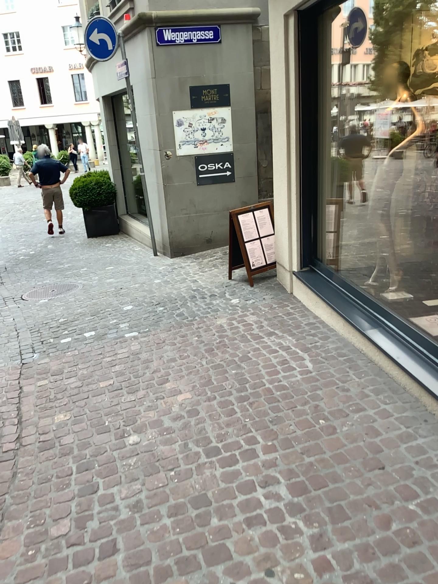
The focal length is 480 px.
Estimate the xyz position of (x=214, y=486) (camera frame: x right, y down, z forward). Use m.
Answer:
(-0.02, 0.94, 2.27)

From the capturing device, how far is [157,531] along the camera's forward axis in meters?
2.04

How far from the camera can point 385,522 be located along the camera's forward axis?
195 centimetres

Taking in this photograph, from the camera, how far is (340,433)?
2549 millimetres

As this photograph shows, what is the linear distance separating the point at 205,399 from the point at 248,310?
1.68 meters

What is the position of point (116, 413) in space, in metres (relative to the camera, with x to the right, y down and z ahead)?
(-0.64, 0.80, 3.04)

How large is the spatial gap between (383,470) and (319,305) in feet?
6.64

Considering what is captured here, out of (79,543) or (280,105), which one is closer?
(79,543)

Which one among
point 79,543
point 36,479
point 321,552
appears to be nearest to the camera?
point 321,552

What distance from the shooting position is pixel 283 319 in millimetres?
4293

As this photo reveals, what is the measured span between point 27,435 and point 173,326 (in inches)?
70.2

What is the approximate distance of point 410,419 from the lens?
2596 mm

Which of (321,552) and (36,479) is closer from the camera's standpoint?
(321,552)

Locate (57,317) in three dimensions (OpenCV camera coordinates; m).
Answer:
(-1.65, 0.32, 4.98)

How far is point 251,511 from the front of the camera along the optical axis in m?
2.09

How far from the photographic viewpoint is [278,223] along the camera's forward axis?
4.77m

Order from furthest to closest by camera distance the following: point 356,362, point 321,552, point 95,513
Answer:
point 356,362 → point 95,513 → point 321,552

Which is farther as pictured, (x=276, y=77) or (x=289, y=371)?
(x=276, y=77)

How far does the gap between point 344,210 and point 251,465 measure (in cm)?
283

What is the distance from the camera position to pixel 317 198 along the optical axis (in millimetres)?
4500

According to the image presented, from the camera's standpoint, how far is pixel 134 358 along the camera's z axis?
3854 millimetres

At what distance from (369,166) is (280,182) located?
0.81m

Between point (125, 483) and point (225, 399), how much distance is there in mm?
884
